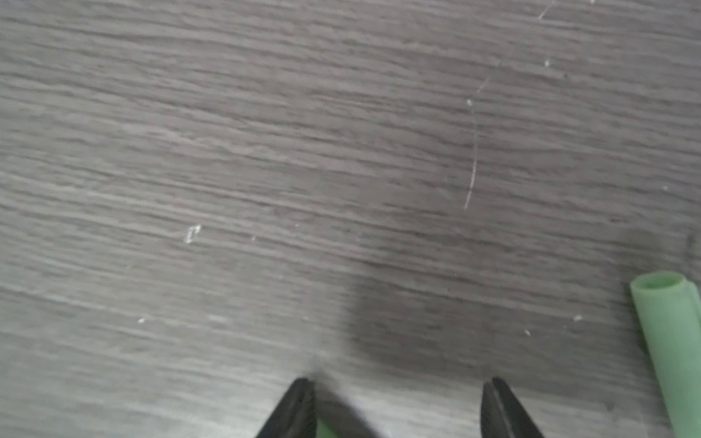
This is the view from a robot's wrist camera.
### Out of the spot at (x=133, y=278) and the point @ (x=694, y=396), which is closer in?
point @ (x=694, y=396)

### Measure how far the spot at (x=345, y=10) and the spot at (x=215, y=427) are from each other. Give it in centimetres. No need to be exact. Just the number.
12

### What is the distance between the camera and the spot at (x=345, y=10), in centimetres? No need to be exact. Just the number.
11

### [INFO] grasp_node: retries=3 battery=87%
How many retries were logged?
3 retries

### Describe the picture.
A close, slightly blurry view of a scuffed grey-brown wood-grain surface with a green tube-like object at the right and dark gripper tips at the bottom.

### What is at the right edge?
It is a pale green, hollow tube-like object.

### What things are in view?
A wood-grain surface, a pale green tube, a bit of something green at the bottom edge, and two dark gripper fingertips.

